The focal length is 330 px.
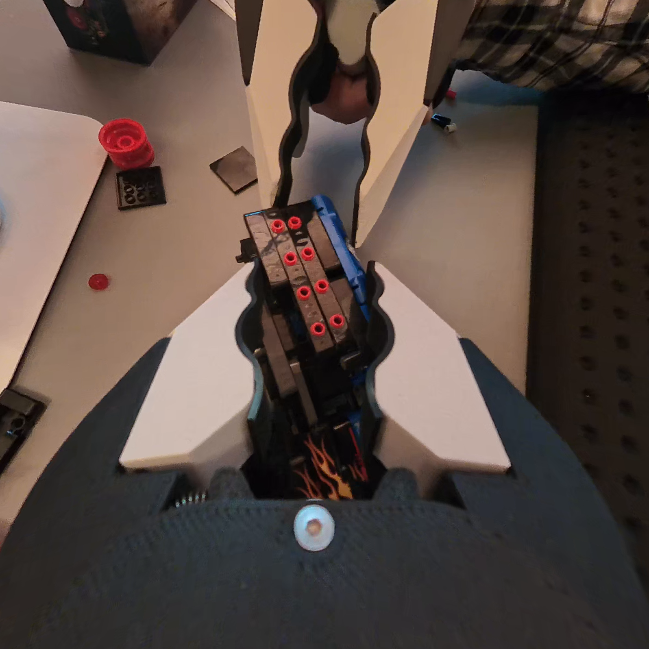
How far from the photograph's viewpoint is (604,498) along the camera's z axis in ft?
0.639

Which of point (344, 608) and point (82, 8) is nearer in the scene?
point (344, 608)

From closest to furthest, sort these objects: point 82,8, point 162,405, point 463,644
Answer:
point 463,644, point 162,405, point 82,8

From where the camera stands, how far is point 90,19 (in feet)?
0.757

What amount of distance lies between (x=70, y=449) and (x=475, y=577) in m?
0.073

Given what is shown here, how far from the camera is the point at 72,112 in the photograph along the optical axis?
240 millimetres

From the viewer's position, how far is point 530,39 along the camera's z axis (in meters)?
0.220

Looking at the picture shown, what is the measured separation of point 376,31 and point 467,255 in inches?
6.62

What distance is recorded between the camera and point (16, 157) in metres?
0.220

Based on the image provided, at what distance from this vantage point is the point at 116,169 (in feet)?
0.764

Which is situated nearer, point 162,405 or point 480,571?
point 480,571

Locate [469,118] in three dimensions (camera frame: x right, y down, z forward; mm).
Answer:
(134, -193, 292)

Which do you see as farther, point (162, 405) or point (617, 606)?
point (162, 405)

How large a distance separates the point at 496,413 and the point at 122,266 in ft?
0.757

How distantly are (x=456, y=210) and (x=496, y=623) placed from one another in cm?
26.8

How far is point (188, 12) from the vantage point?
284mm

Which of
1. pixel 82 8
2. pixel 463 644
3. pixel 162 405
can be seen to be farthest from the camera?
pixel 82 8

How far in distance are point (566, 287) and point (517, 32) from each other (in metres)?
0.180

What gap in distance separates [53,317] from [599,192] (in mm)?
405

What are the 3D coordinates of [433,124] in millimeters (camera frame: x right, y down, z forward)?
(98, -183, 285)

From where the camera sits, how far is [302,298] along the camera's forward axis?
5.19 inches

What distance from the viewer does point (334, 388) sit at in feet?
0.452

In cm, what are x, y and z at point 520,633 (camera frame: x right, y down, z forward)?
(2.4, 3.7, 4.3)
